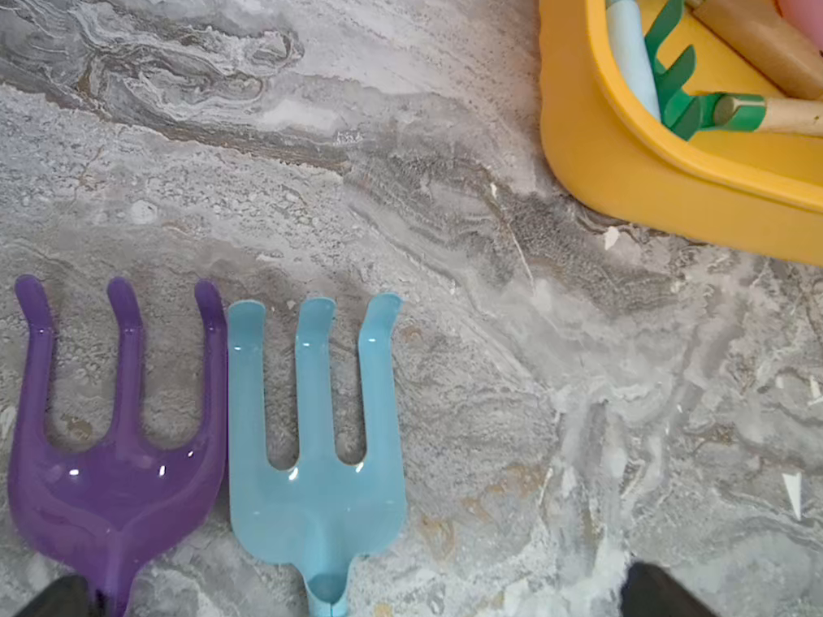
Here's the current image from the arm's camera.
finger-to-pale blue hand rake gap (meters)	0.102
